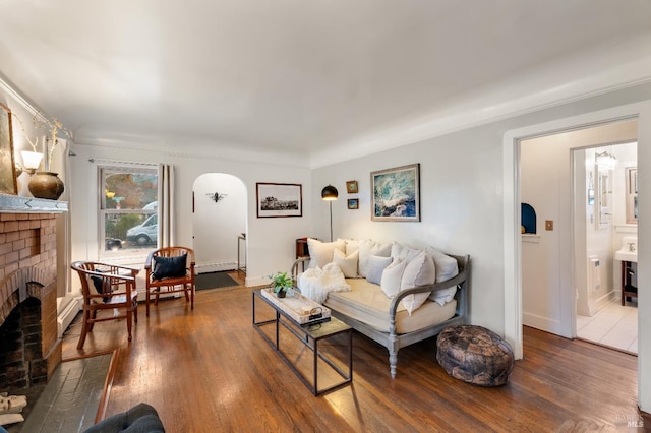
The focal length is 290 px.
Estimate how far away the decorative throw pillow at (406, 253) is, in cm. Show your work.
Edge pixels: (392, 244), (420, 252)
Real span: about 34.4 cm
Span in the image = sqrt((420 - 392)^2 + (252 - 244)^2) = 29 px
Distance from the camera = focal length * real span / span in the image = 290 * 34.4 / 29 = 344.0 cm
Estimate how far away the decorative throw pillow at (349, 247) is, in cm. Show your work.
Edge pixels: (341, 250), (358, 249)
Real span: about 25.3 cm
Span in the image = sqrt((358 - 341)^2 + (250 - 249)^2) = 17 px
Distance from the camera = focal length * real span / span in the image = 290 * 25.3 / 17 = 431.6 cm
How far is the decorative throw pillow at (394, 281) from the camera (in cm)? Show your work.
Edge pixels: (399, 261), (389, 298)
Real span: about 39.2 cm
Span in the image = sqrt((399 - 389)^2 + (298 - 261)^2) = 38 px
Distance from the camera = focal length * real span / span in the image = 290 * 39.2 / 38 = 299.2 cm
